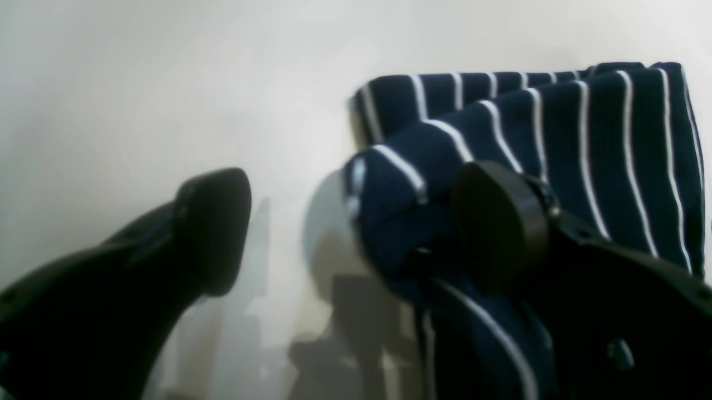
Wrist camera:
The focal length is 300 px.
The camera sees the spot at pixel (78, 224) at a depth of 11.3 centimeters.
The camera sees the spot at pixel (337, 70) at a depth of 15.3 centimeters.
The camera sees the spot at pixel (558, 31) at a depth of 21.0 centimeters.
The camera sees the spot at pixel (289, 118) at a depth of 14.3 centimeters.
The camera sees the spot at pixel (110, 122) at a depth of 11.9 centimeters.
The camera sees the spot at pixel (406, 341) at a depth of 14.8 centimeters.
